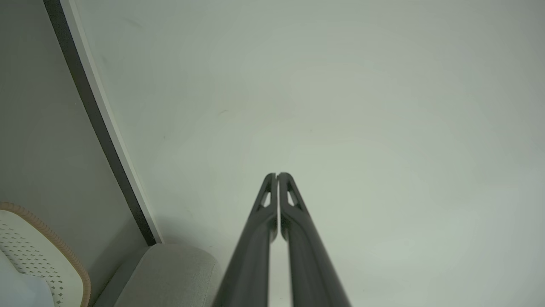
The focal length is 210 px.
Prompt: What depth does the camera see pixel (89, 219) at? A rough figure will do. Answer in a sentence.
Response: Pixel (89, 219) sits about 22 inches away.

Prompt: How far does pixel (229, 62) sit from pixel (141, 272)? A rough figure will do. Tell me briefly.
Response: About 26 inches, straight-line.

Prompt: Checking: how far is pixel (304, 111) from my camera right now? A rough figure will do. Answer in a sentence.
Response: That's 22 inches.

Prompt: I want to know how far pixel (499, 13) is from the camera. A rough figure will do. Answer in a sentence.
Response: The camera is 17 inches from pixel (499, 13).

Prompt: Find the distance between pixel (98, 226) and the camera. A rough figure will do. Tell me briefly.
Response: Around 24 inches.

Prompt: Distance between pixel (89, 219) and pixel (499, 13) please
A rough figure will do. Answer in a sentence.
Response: It comes to 45 inches.

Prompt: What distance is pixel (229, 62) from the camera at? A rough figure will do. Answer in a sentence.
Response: The depth is 20 inches.

